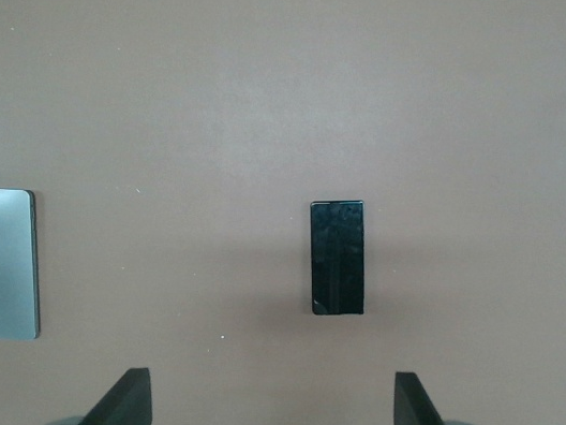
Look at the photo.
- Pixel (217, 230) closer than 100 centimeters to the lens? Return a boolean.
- true
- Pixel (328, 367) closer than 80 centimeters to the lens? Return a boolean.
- true
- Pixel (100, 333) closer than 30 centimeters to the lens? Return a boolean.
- false
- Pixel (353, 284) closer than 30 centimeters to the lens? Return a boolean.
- false
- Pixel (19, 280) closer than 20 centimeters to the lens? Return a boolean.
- false
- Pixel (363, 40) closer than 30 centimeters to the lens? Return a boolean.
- false
